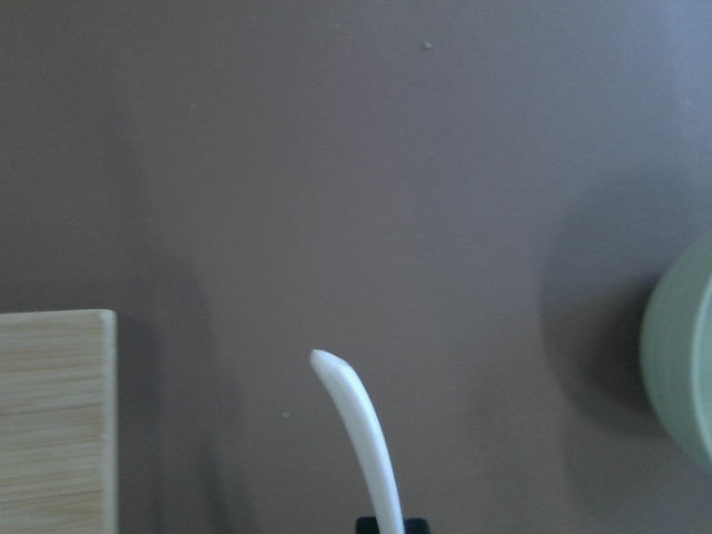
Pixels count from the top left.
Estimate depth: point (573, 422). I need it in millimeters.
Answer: 257 millimeters
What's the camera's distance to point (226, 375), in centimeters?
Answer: 22.0 centimeters
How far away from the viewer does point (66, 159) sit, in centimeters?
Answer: 20.3 centimeters
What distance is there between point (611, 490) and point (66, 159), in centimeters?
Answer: 29.5 centimeters
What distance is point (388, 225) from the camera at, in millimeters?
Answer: 235 millimeters
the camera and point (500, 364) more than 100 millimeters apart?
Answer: Yes
